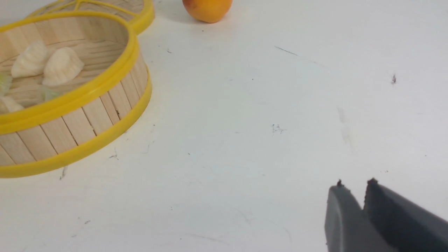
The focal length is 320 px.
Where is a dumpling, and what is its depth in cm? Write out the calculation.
Location: (64, 65)
Endpoints: (44, 85), (75, 53)
Span in pixels = √((75 − 44)² + (85 − 53)²) = 45 px
True span ≈ 5.0 cm
Distance = focal length × true span ÷ span in pixels = 320 × 5.0 ÷ 45 = 35.6 cm
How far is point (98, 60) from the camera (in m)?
0.390
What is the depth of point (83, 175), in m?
0.293
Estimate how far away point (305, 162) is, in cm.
28.1
